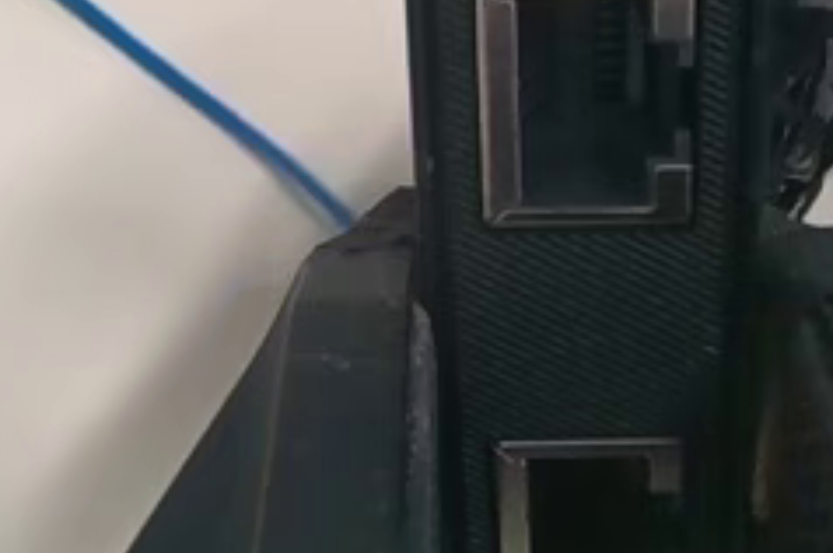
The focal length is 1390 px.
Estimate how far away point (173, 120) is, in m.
0.392
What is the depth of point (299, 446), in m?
0.069
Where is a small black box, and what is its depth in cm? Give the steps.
Pixel: (593, 232)
Endpoints: (421, 239), (750, 239)
Apparent size = 750 - 421 = 329 px
Actual size ≈ 1.9 cm
Distance from the camera = focal length × actual size / apparent size = 1390 × 1.9 / 329 = 8.0 cm
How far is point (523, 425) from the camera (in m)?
0.083
